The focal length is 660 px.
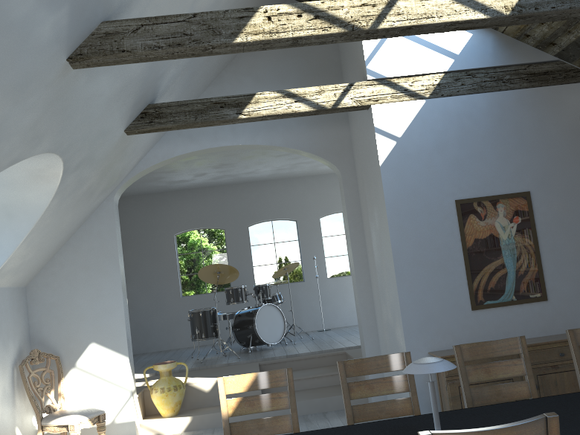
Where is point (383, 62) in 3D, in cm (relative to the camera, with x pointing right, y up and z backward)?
(90, 149, -635)

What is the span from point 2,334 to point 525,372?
15.7ft

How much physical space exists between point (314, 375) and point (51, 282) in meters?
3.33

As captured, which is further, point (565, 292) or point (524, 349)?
point (565, 292)

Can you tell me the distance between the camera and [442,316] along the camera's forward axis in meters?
6.15

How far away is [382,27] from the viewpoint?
4.33 m

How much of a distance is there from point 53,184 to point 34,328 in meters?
2.18

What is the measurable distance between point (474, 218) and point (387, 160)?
98 centimetres

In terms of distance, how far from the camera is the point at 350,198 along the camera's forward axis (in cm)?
749

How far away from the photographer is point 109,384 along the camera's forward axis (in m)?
7.13

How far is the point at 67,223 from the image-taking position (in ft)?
22.2

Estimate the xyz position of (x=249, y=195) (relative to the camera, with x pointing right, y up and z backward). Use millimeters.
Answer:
(-776, 428, -12617)

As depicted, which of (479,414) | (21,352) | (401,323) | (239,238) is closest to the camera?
(479,414)

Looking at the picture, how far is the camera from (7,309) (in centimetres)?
654

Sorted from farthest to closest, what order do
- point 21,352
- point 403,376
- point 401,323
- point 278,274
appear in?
point 278,274 → point 21,352 → point 401,323 → point 403,376

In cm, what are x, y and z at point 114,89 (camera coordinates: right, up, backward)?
(-139, 102, -522)

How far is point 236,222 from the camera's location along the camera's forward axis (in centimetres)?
1255

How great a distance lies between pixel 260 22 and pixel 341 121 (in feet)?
11.1

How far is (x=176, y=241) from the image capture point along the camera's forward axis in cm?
1254

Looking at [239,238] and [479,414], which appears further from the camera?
[239,238]

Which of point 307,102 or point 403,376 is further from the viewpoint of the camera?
point 307,102

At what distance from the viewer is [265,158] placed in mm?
10365

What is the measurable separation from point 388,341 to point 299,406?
1406mm
